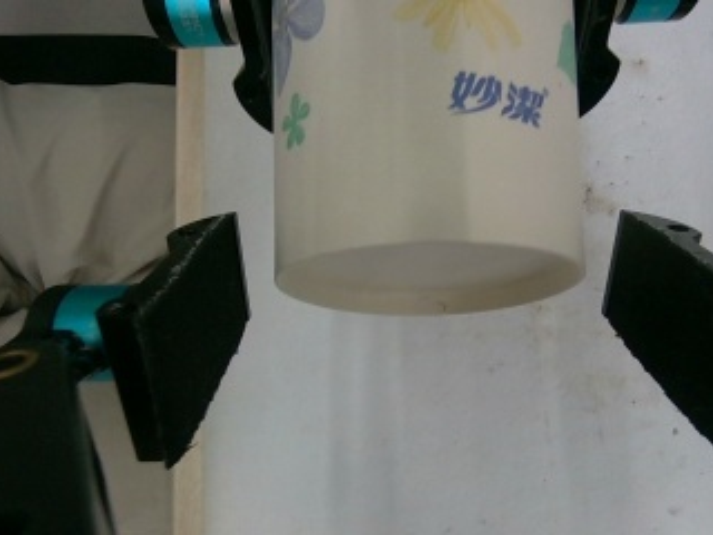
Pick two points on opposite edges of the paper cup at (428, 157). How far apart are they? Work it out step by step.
Physical size: about 5.6 cm
Endpoints: (275, 157), (578, 157)
Apparent size = 578 - 275 = 303 px
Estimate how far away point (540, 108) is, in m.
0.083
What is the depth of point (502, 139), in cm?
7.8
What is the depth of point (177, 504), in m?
0.190
